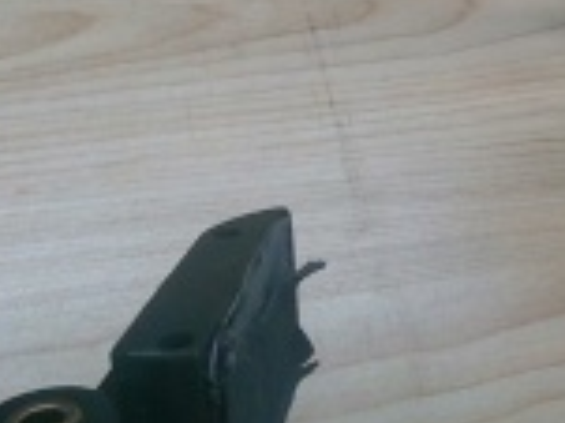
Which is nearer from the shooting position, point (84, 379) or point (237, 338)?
point (237, 338)

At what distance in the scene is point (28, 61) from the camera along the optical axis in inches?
9.51

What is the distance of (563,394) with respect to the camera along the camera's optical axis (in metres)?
0.202

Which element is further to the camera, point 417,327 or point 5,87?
point 5,87

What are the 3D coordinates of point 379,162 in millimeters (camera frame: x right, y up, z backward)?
(28, 14, -233)

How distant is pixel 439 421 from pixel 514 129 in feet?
0.310

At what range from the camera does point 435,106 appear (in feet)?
0.799

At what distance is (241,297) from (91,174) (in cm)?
14.2

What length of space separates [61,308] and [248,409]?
129 millimetres

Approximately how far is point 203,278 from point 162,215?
0.128 meters

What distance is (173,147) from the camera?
23.1 cm

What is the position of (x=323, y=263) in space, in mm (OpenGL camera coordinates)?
(12, -14, -217)

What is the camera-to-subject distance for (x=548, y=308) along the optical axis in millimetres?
214

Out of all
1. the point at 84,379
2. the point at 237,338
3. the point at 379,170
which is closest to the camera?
the point at 237,338

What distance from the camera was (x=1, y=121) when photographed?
0.762ft

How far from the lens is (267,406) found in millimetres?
97

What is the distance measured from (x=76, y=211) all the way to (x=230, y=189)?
0.127 feet

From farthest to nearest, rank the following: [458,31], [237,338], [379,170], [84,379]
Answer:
[458,31] > [379,170] > [84,379] > [237,338]

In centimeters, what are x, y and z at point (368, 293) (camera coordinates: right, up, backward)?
(2.3, -2.2, -21.4)

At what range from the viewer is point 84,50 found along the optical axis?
0.245 meters

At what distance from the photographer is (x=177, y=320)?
0.087 meters

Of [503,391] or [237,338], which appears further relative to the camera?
[503,391]

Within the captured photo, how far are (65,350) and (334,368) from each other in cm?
6.4
